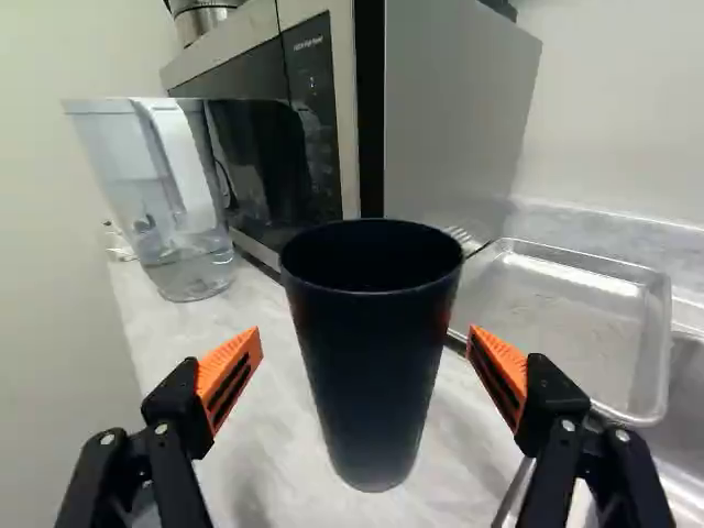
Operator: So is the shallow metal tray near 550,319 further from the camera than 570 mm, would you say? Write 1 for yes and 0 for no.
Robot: 0
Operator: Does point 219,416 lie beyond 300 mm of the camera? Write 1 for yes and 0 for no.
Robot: 0
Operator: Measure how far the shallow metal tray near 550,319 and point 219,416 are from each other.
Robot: 368 mm
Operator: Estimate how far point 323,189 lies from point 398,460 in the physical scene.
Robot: 219 mm
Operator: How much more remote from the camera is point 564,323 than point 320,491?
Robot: 142 mm
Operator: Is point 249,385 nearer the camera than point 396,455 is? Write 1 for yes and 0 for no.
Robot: 0
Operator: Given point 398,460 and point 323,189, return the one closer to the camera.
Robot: point 398,460
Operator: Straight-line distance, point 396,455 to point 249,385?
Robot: 168 mm
